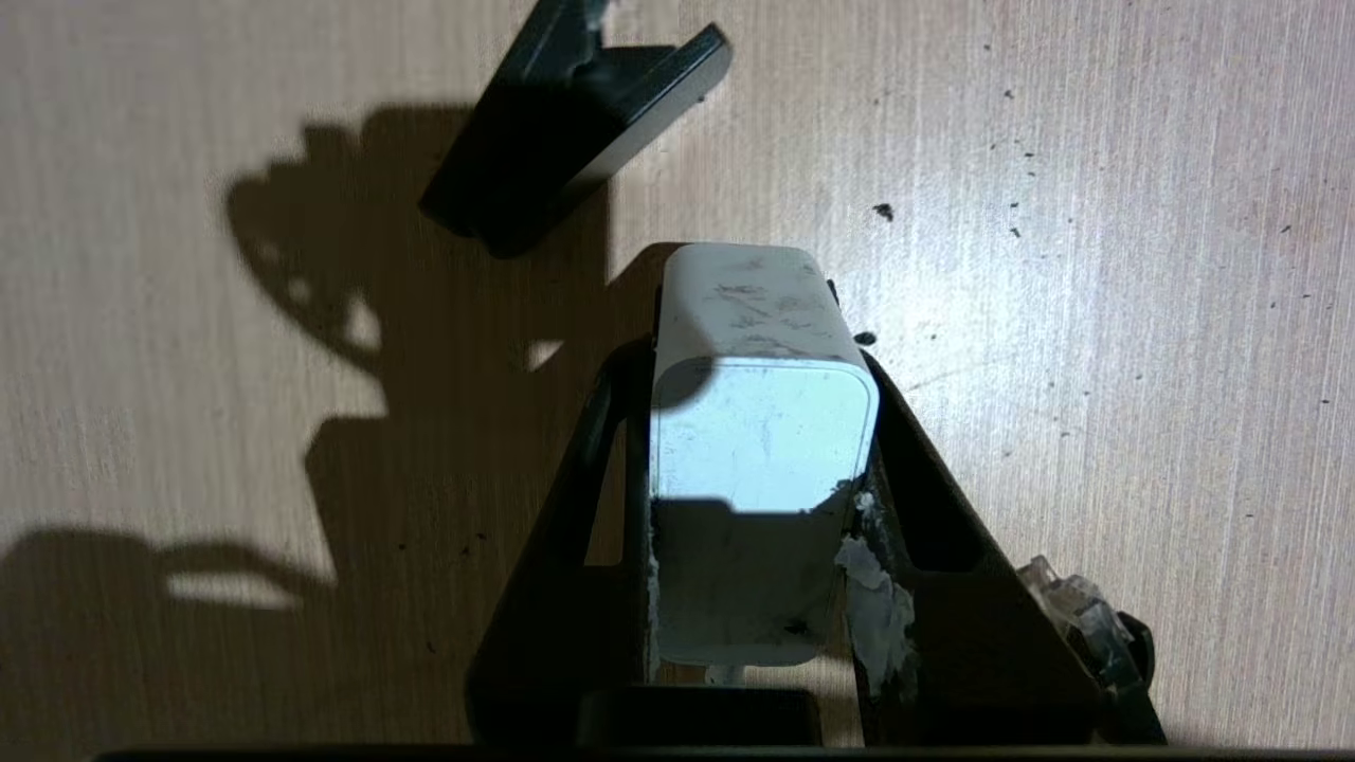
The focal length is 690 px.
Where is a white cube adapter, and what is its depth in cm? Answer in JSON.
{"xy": [764, 384], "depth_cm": 8.8}
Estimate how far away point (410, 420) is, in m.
0.14
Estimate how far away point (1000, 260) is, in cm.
13.6
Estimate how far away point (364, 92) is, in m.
0.13
